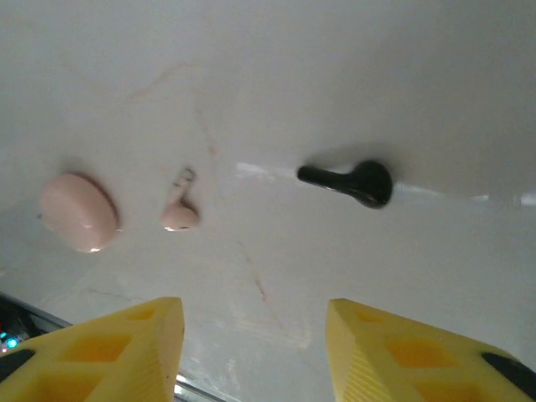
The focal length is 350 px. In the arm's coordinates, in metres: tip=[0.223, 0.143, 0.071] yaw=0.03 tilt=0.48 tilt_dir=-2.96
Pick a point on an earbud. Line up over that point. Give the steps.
Earbud: at (177, 217)
Where the gripper would land: (318, 214)
Error right in the picture ≈ -0.064 m
Error up in the picture ≈ -0.017 m
Picture right, in the arm's axes = (cos(yaw), sin(yaw)) = (cos(0.03), sin(0.03)) = (1.000, 0.030)
Picture up, in the arm's axes = (-sin(yaw), cos(yaw)) = (-0.030, 1.000)
Move = error right · picture right + error up · picture up = -0.064 · (1.000, 0.030) + (-0.017) · (-0.030, 1.000) = (-0.063, -0.019) m
Target = tip + move = (0.223, 0.143) + (-0.063, -0.019) = (0.160, 0.124) m
Distance to move = √((-0.063)² + (-0.019)²) = 0.066 m
Lined up before moving (within 0.02 m)? 0.066 ≥ 0.02, so no
